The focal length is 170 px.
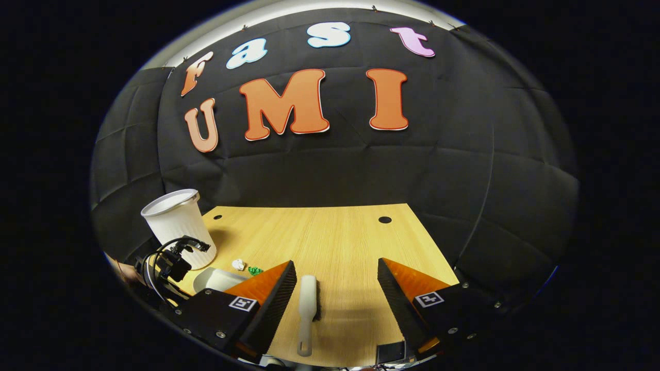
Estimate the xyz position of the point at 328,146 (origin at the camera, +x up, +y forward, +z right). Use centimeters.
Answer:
(17.1, 54.8, -0.6)

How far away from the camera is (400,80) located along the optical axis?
0.407 metres

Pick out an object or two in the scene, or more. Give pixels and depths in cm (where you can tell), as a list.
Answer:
- bin [178,226]
- dustpan [217,280]: 29.2 cm
- desk [340,232]: 51.4 cm
- broom [308,304]: 22.9 cm

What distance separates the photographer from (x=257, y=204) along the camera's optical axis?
27.54 inches

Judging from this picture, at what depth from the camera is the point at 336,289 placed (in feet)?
0.982

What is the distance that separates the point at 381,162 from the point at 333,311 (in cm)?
53.0

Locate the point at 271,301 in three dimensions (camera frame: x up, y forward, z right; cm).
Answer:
(-8.2, 7.8, -3.8)

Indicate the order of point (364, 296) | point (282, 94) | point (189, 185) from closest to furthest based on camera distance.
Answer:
point (364, 296) → point (282, 94) → point (189, 185)

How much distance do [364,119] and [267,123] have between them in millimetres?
339

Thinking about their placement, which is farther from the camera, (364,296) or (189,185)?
(189,185)

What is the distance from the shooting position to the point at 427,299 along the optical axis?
6.1 cm

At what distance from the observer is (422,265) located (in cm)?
32.7

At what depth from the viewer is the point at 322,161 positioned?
0.578m

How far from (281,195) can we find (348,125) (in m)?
0.402

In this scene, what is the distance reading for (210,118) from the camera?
49.4cm

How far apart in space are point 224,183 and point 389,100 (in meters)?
0.786

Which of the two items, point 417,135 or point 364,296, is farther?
point 417,135

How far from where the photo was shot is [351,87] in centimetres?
44.3
